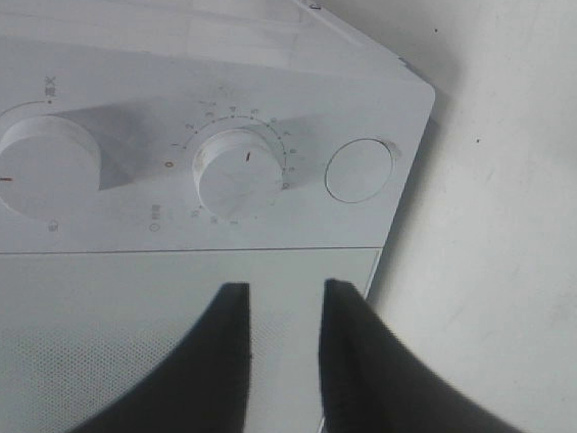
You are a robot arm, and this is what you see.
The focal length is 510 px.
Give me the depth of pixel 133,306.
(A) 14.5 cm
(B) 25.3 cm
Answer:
(B) 25.3 cm
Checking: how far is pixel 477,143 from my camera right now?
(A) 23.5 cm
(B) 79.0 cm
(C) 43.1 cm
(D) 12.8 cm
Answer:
(A) 23.5 cm
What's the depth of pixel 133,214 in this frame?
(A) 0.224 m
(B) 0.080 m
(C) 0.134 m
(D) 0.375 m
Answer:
(A) 0.224 m
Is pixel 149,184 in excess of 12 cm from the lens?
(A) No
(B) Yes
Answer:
(B) Yes
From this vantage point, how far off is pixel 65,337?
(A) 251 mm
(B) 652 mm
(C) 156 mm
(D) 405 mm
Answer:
(A) 251 mm
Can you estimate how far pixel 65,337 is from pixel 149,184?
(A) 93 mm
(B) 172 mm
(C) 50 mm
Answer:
(A) 93 mm
